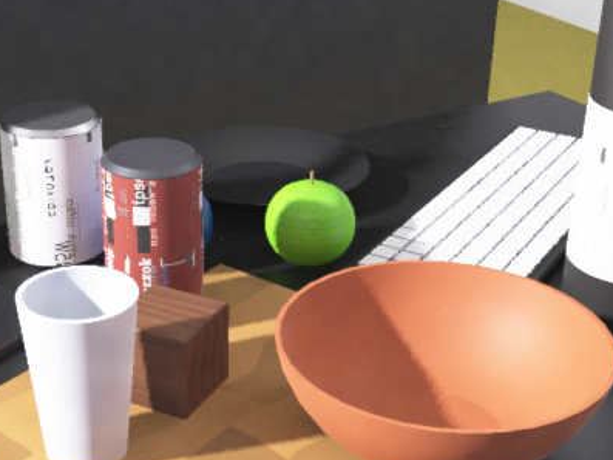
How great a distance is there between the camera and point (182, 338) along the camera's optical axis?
27.46 inches

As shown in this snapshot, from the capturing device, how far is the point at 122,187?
0.757m

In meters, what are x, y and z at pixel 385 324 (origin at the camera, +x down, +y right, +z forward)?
(0.061, 0.050, 0.768)

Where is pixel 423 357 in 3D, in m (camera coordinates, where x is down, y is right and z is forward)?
(0.081, 0.075, 0.766)

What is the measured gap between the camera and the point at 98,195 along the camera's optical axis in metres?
0.890

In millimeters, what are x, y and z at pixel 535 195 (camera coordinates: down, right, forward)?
(-28, 188, 1005)

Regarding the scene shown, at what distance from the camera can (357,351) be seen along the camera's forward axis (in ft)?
2.476

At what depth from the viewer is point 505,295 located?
2.500 ft

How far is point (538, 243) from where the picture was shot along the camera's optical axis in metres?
0.921

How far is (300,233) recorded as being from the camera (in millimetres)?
876

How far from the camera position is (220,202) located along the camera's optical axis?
0.981 m

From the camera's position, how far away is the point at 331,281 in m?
0.749
